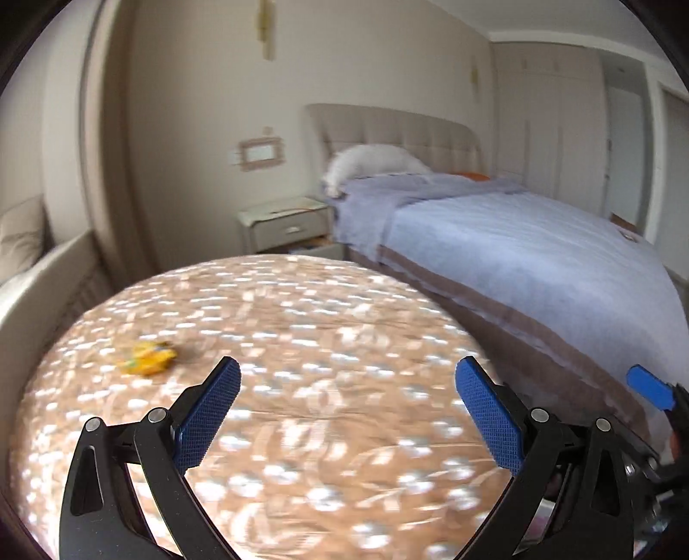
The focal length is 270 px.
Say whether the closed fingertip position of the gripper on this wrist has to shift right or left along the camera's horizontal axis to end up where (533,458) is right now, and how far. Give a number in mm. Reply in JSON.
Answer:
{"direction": "right", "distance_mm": 49}

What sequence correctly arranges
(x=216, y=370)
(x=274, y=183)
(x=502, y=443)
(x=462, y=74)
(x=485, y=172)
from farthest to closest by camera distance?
1. (x=485, y=172)
2. (x=462, y=74)
3. (x=274, y=183)
4. (x=216, y=370)
5. (x=502, y=443)

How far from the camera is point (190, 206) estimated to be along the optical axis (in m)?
1.280

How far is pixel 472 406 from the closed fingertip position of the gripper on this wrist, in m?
0.066

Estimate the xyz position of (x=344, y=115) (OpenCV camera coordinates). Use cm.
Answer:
(-0.9, -112.0, 145.4)

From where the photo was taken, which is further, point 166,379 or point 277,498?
point 166,379

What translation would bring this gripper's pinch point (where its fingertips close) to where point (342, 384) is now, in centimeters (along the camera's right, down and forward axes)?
(-0.4, 6.4, 13.4)

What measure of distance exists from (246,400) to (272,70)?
172.8 cm

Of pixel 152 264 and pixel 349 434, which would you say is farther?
pixel 152 264

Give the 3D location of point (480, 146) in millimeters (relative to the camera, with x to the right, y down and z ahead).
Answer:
(1506, -1596, 2379)

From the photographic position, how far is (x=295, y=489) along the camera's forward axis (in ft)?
0.540

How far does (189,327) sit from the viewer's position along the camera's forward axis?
0.348 m

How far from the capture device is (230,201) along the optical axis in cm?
141.1

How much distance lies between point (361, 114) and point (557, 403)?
6.188ft

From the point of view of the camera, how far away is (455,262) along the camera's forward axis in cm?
85.8

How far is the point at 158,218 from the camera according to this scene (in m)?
1.194

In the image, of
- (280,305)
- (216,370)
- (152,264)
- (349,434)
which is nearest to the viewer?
(216,370)

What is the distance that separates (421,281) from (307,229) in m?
0.686

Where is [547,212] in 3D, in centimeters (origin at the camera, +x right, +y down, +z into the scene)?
(115.1, -43.7, 114.8)

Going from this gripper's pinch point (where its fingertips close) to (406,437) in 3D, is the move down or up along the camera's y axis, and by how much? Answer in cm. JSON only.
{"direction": "down", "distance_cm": 9.7}

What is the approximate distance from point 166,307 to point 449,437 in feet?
1.541

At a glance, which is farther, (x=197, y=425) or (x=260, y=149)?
(x=260, y=149)

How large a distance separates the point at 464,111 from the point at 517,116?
33.78 inches

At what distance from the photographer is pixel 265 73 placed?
1141mm

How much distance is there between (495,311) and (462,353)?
572mm

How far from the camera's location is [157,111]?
0.915 metres

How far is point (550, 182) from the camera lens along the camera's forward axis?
2.156 metres
